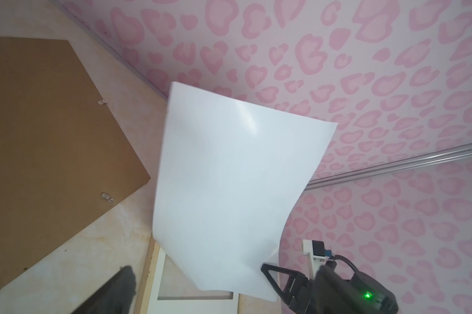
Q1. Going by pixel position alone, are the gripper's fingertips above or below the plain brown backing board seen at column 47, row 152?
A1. below

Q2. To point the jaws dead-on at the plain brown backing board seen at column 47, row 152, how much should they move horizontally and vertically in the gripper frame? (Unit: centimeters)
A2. left: 28.1 cm / down: 2.8 cm

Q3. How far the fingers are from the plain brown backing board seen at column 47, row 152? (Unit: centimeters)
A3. 36.1 cm

